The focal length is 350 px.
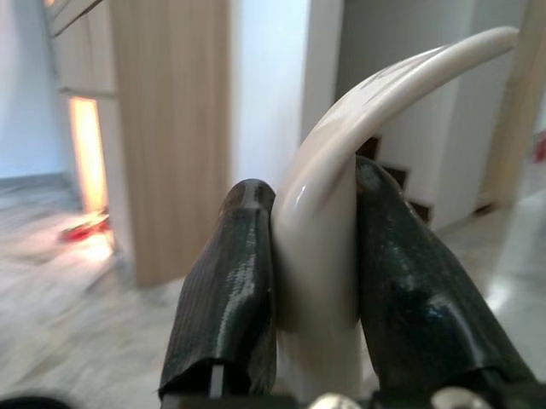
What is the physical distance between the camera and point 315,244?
0.222 feet

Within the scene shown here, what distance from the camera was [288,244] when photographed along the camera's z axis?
70 mm

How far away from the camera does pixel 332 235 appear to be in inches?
2.65

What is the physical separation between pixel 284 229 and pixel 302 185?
0.010 meters

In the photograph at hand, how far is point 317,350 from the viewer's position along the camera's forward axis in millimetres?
76

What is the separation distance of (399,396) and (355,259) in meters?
0.055

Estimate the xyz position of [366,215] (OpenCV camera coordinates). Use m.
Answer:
(0.019, 0.003, 0.069)

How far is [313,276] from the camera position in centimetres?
6.9

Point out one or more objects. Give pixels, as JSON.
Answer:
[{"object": "curved dustpan handle", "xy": [374, 110]}]

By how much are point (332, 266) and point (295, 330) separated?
0.057ft

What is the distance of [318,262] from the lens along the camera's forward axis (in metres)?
0.069

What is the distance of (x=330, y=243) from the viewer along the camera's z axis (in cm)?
6.8

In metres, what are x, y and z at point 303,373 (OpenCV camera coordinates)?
(0.007, 0.041, 0.079)

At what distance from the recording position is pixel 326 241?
67mm
